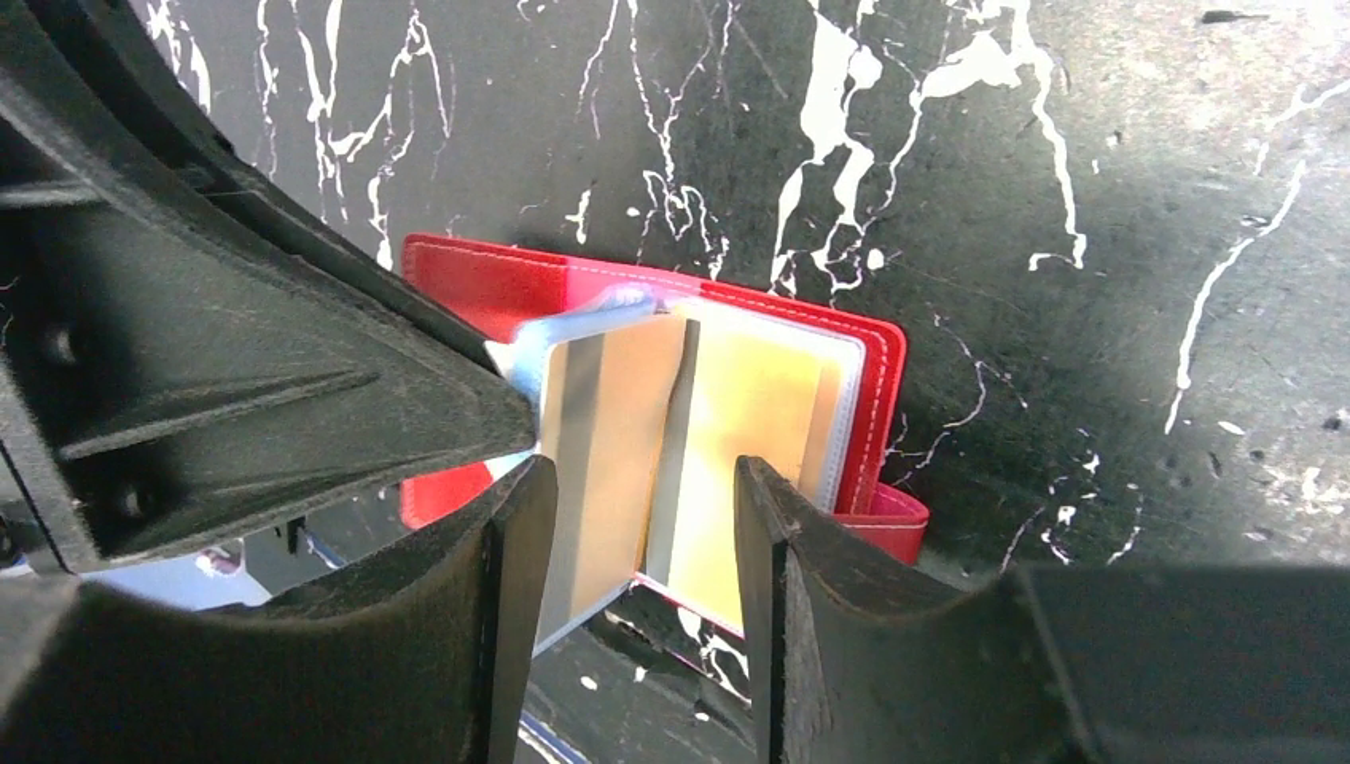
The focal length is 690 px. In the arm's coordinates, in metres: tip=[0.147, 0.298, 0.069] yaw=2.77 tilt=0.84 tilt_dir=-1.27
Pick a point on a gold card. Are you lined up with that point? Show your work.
Gold card: pixel (615, 428)
Where the gripper would land if lowered straight down: (737, 421)
Gap right in the image ~ -0.021 m
Gap up in the image ~ 0.001 m
Image right, in the arm's axes = (cos(yaw), sin(yaw)) = (cos(2.77), sin(2.77)) = (-0.932, 0.363)
Image up, in the arm's axes = (-sin(yaw), cos(yaw)) = (-0.363, -0.932)
Move = gap right * image right + gap up * image up = -0.021 * (-0.932, 0.363) + 0.001 * (-0.363, -0.932) = (0.019, -0.009) m
Target = tip + move = (0.147, 0.298) + (0.019, -0.009) = (0.166, 0.289) m
Distance to move = sqrt(0.019**2 + (-0.009)**2) = 0.021 m
Lined up (within 0.02 m)? 0.021 >= 0.02, so no
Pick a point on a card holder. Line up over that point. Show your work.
Card holder: pixel (479, 271)
Where the gripper would land if lowered straight down: (737, 421)
Gap right in the image ~ -0.083 m
Gap up in the image ~ 0.037 m
Image right, in the arm's axes = (cos(yaw), sin(yaw)) = (cos(2.77), sin(2.77)) = (-0.932, 0.363)
Image up, in the arm's axes = (-sin(yaw), cos(yaw)) = (-0.363, -0.932)
Move = gap right * image right + gap up * image up = -0.083 * (-0.932, 0.363) + 0.037 * (-0.363, -0.932) = (0.064, -0.065) m
Target = tip + move = (0.147, 0.298) + (0.064, -0.065) = (0.211, 0.233) m
Distance to move = sqrt(0.064**2 + (-0.065)**2) = 0.091 m
Lined up before the move (within 0.02 m)? 0.091 >= 0.02, so no
